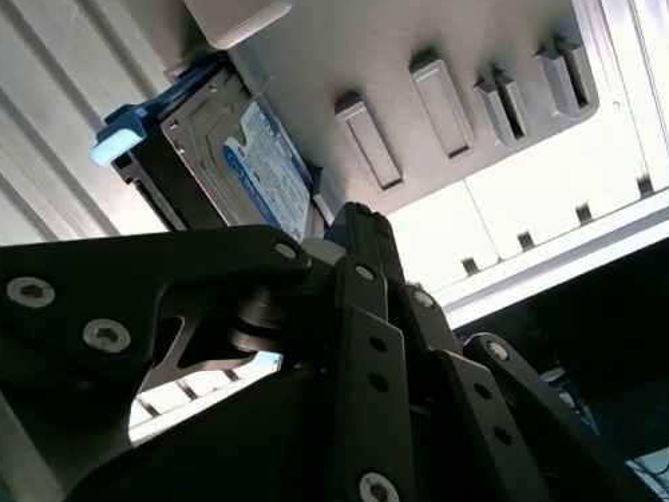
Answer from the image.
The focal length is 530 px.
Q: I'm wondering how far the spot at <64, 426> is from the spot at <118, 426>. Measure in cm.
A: ~0.7 centimeters
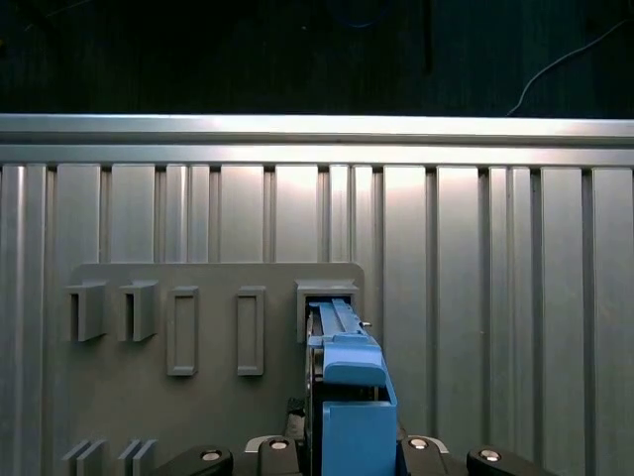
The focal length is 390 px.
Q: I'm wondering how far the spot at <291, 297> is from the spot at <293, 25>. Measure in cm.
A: ~105.1 centimeters
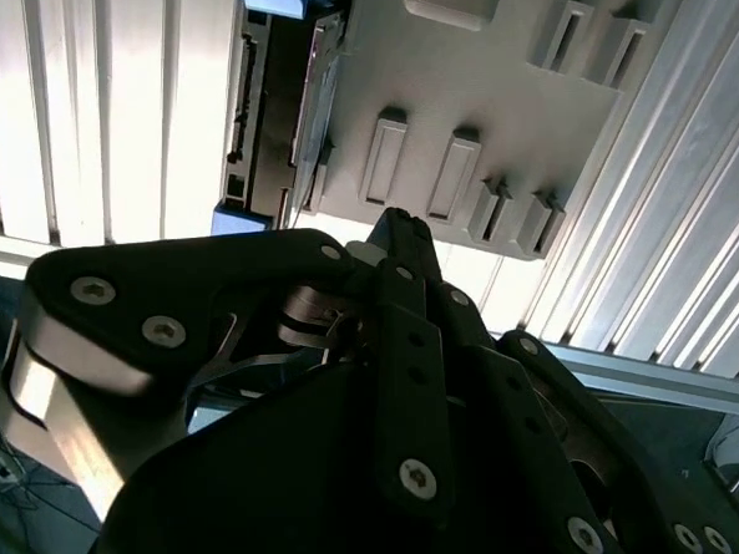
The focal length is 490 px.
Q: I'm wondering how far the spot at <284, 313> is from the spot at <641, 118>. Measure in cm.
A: ~29.3 centimeters
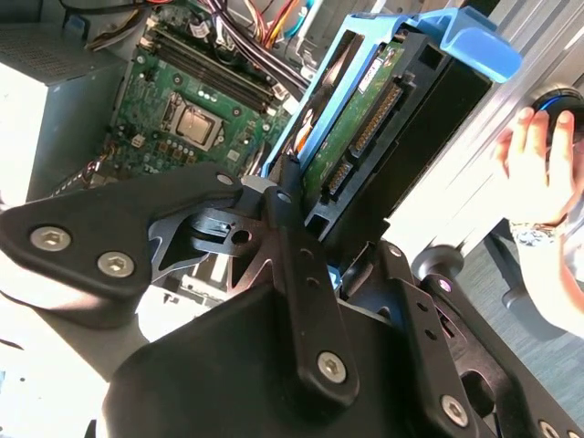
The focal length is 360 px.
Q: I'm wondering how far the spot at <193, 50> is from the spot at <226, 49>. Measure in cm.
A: ~3.4 centimeters
